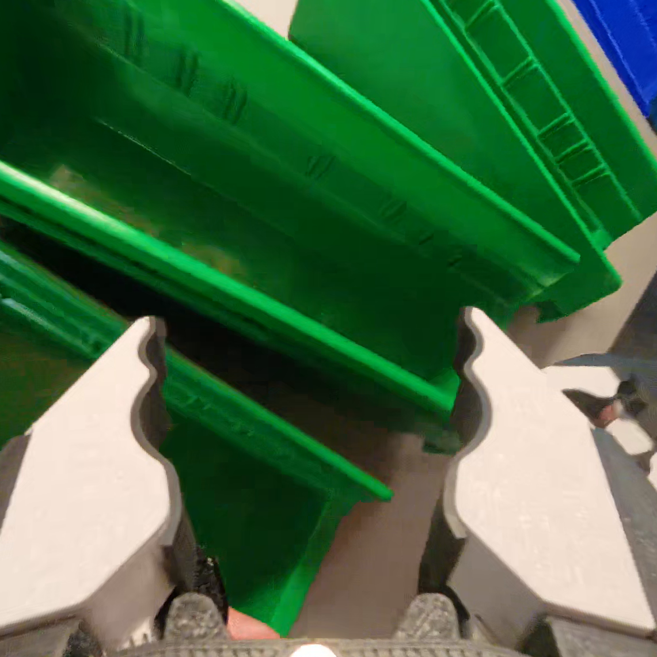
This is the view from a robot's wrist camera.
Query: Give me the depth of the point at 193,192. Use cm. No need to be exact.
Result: around 28 centimetres
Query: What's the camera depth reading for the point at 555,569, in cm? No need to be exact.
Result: around 6 centimetres
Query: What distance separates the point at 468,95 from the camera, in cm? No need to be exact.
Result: around 28 centimetres
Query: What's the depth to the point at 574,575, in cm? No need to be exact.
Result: around 6 centimetres
